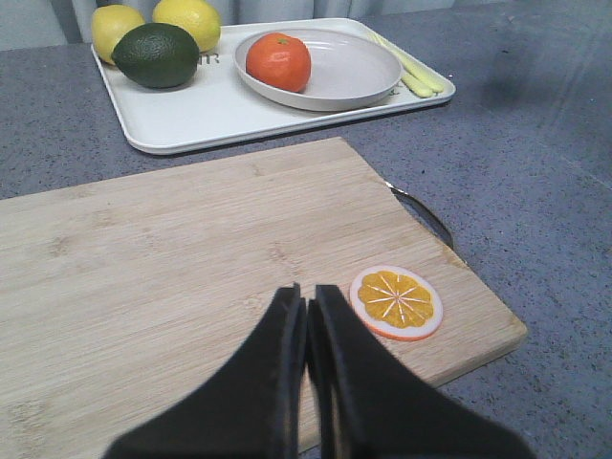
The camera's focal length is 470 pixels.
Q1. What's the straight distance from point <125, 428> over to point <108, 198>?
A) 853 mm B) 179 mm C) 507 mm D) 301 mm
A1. B)

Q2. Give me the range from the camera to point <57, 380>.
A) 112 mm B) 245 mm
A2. B)

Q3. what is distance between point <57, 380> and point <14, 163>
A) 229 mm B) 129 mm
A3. A)

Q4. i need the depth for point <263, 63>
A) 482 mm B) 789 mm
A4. A)

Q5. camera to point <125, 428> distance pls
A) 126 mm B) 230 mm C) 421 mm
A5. B)

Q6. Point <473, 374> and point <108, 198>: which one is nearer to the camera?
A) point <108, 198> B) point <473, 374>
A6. B)

